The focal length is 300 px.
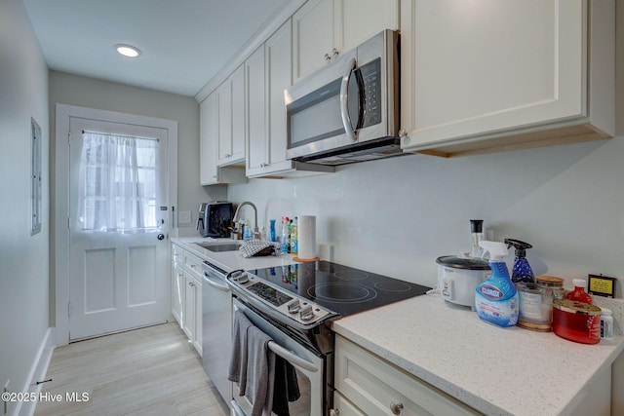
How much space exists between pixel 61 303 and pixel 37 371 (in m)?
0.77

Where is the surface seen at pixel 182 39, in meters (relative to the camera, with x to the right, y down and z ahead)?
(-0.92, -1.20, 2.11)

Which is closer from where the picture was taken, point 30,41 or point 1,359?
point 1,359

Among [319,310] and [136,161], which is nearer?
[319,310]

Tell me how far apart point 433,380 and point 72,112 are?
11.3 ft

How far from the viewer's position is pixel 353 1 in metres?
1.28

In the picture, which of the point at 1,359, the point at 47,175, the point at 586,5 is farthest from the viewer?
the point at 47,175

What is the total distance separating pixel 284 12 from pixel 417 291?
1.70 metres

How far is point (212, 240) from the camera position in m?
2.94

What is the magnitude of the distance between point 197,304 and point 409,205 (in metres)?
1.73

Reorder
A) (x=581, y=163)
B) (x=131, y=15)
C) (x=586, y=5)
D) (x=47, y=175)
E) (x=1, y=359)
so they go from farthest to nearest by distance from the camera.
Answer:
(x=47, y=175) > (x=131, y=15) > (x=1, y=359) > (x=581, y=163) > (x=586, y=5)

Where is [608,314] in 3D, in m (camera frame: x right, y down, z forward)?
(0.80, 0.29, 0.80)

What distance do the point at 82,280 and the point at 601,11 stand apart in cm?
371

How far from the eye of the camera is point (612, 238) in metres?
0.86

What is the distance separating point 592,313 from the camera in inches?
30.7

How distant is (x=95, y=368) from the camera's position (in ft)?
7.48

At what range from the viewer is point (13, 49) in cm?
153

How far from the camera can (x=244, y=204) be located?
9.05ft

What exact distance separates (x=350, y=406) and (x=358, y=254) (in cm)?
91

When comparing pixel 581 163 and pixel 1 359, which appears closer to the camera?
pixel 581 163

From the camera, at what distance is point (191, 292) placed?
240cm

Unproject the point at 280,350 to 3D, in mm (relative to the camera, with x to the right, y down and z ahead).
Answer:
(-118, 531, 1104)

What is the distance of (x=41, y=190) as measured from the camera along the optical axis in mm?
2307
